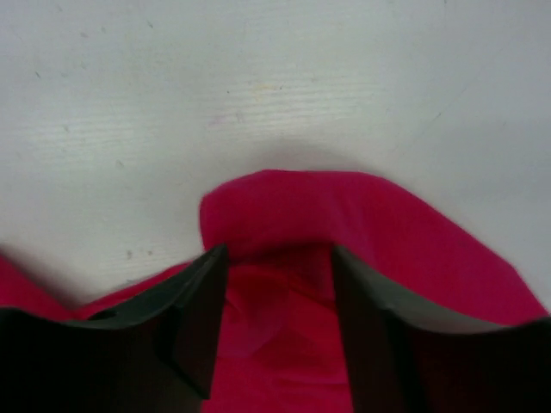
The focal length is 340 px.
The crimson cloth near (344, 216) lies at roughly 20.9 cm from the camera.
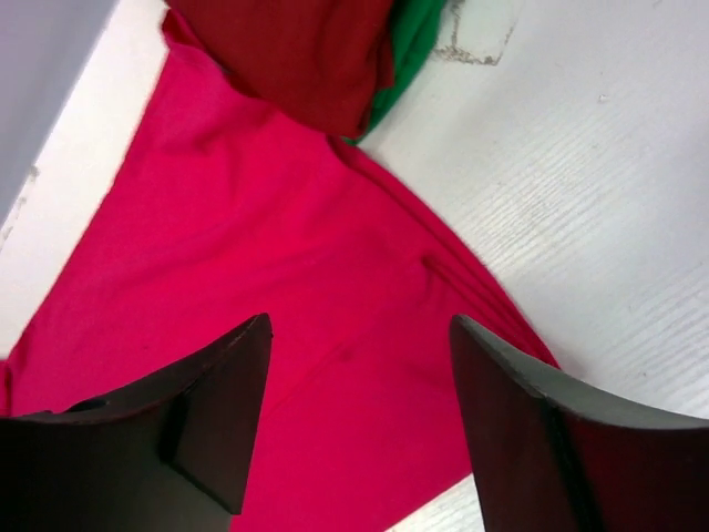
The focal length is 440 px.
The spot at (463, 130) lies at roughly 23.5 cm from the camera.
